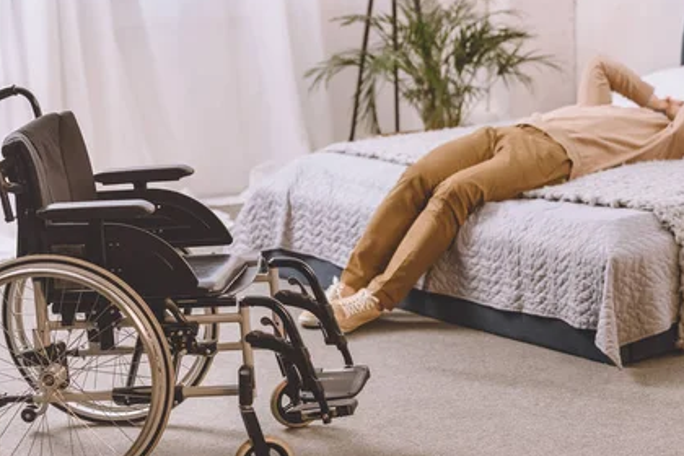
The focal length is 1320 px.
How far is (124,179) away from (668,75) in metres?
2.20

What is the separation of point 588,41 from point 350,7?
0.99 m

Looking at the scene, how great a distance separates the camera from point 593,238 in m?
3.11

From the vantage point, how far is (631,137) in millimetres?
3742

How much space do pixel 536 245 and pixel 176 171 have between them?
915mm

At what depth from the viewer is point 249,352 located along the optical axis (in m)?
2.56

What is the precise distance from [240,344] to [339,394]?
222mm

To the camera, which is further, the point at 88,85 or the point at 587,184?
the point at 88,85

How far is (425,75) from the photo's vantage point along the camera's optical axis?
497 cm

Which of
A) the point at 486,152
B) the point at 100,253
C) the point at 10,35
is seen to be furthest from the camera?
the point at 10,35

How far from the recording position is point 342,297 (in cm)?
353

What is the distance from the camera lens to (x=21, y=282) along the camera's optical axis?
9.09 ft

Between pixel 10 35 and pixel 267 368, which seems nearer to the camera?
pixel 267 368

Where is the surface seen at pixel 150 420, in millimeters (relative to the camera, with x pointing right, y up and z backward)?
(-348, -351, -2411)

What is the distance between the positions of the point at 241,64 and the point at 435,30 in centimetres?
83

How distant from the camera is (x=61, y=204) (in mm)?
2485

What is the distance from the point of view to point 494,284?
3374 millimetres

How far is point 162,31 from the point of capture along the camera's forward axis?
5096 millimetres

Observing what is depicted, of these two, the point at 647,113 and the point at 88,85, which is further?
the point at 88,85

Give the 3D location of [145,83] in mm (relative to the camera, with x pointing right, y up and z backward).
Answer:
(-760, 558, -5118)

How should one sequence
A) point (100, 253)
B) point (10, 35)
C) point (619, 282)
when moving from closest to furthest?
point (100, 253)
point (619, 282)
point (10, 35)

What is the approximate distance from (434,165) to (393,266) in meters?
0.31

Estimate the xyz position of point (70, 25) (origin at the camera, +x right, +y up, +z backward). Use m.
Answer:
(-0.98, 0.73, -4.77)
